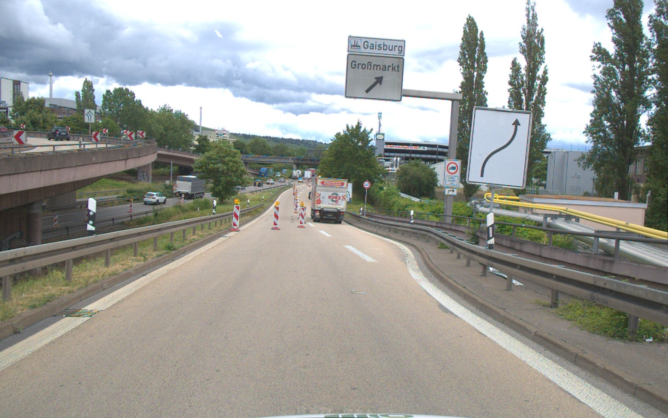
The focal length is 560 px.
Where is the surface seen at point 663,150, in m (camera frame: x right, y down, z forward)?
(39.65, -6.46, 68.66)

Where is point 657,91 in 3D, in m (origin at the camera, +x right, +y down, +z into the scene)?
(32.59, -11.18, 57.61)

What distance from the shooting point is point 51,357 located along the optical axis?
5.51 m

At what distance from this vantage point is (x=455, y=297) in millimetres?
9853

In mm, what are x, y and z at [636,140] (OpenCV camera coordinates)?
(36206, -7502, 68445)

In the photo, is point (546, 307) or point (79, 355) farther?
point (546, 307)

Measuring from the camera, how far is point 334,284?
11.0 m

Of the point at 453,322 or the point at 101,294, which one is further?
the point at 101,294

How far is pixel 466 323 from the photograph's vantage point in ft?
25.0

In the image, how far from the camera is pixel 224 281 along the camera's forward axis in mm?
10916

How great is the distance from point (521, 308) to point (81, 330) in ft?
19.4

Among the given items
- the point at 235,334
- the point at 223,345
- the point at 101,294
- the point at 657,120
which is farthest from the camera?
the point at 657,120

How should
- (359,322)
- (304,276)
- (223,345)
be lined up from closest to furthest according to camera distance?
(223,345), (359,322), (304,276)

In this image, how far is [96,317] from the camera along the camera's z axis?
7372mm

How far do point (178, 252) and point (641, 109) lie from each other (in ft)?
221

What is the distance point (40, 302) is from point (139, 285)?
2.45 meters

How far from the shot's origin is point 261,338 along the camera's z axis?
6544mm

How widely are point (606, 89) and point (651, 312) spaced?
73.5m

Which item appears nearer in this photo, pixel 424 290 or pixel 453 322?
pixel 453 322

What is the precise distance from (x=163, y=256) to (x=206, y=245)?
5370mm

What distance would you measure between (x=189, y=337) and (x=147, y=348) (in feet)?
1.86

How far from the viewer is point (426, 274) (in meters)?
13.1

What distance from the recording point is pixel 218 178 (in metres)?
70.3
